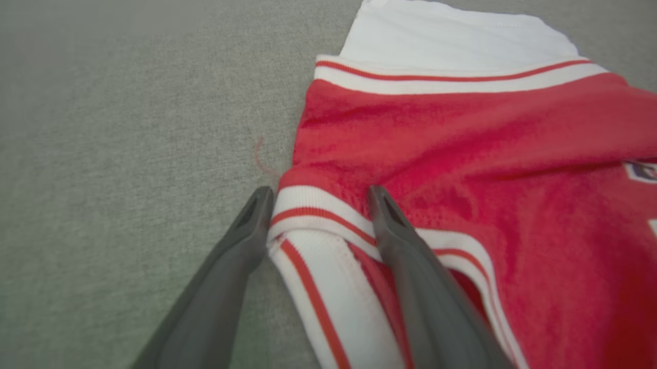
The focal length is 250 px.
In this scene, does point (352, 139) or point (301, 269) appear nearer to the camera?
point (301, 269)

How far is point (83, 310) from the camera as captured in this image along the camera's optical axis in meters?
0.082

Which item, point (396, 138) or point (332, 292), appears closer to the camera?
point (332, 292)

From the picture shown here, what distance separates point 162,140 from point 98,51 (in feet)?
0.328

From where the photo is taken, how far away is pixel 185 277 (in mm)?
87

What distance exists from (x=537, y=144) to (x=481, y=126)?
2.5 cm

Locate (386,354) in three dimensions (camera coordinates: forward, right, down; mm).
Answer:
(74, 18, 52)

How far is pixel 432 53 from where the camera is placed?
14.7 cm

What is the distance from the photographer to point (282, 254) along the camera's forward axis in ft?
0.287

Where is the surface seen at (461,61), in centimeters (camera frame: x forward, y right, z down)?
(14.3, 7.7, -6.9)

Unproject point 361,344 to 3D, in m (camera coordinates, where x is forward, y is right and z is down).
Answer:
(0.075, 0.010, 0.050)

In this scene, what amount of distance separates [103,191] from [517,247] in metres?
0.165

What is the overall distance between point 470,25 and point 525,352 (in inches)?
7.16

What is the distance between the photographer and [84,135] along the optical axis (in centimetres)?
11.6

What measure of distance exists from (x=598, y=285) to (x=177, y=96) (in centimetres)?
19.7

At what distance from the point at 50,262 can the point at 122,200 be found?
3.2 centimetres

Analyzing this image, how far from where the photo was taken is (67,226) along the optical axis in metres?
0.095

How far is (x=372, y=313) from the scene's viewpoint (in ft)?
0.256

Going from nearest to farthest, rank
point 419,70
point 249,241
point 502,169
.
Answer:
1. point 249,241
2. point 502,169
3. point 419,70

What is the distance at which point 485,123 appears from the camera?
0.111 m

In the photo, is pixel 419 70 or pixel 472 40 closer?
pixel 419 70

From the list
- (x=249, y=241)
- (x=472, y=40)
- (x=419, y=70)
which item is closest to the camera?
(x=249, y=241)

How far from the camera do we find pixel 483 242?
3.49 inches
